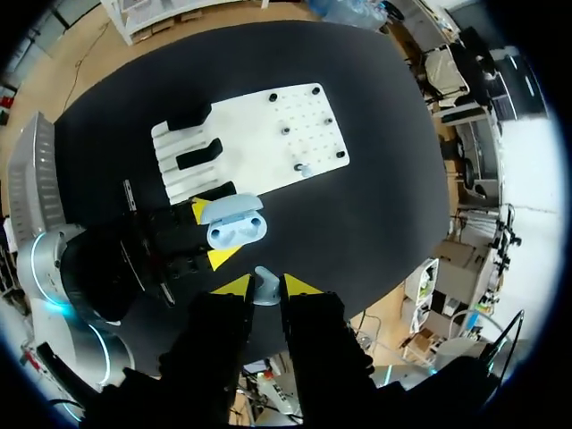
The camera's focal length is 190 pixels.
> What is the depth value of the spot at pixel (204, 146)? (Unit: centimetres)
around 25.2 centimetres
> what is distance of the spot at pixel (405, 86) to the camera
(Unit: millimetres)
around 339 millimetres
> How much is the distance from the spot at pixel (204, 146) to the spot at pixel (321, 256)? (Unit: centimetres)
around 26.0 centimetres
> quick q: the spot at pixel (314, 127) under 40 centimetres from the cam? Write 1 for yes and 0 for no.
1
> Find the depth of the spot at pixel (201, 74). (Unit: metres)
around 0.242 metres
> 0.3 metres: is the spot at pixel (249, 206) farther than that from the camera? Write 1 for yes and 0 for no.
0
